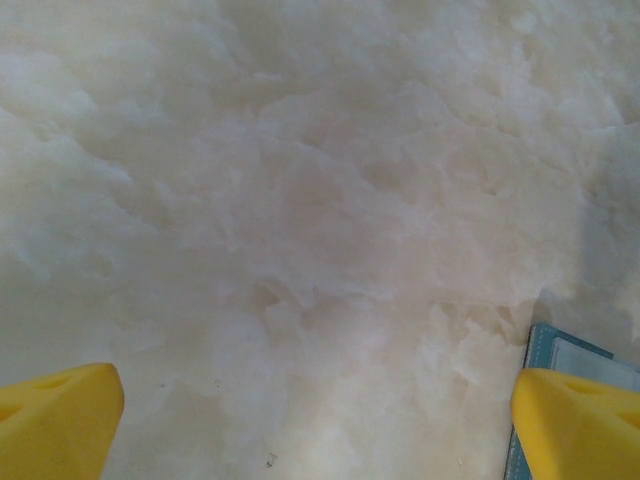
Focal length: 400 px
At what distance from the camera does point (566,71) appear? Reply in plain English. About 27.3 cm.
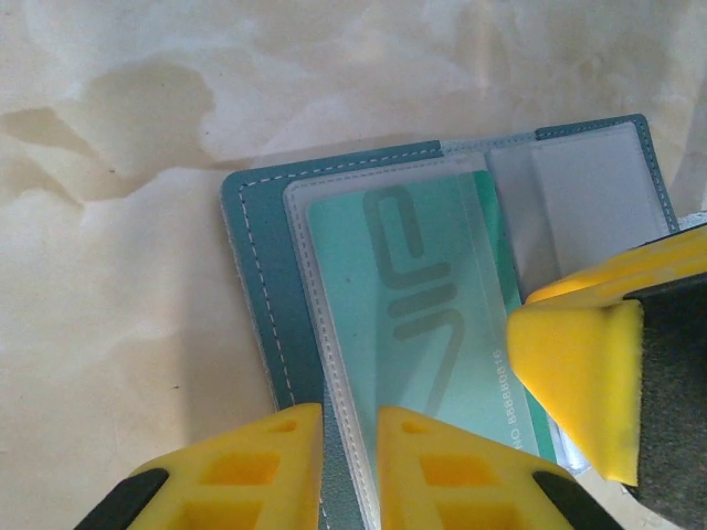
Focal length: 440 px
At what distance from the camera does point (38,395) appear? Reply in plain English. About 7.8 cm.
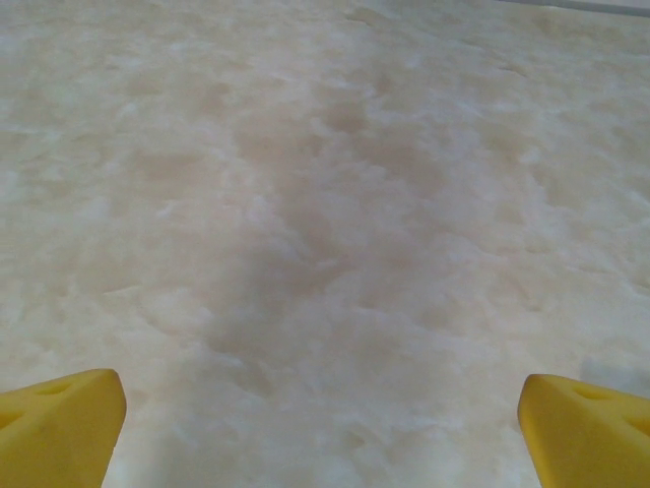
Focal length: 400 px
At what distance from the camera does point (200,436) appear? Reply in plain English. About 21.4 cm.
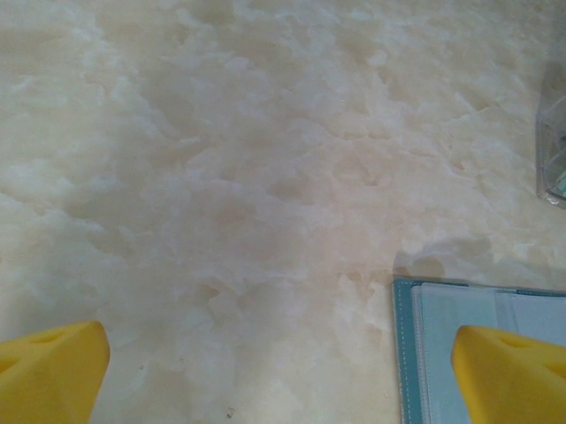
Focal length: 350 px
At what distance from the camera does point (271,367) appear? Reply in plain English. About 20.1 cm.
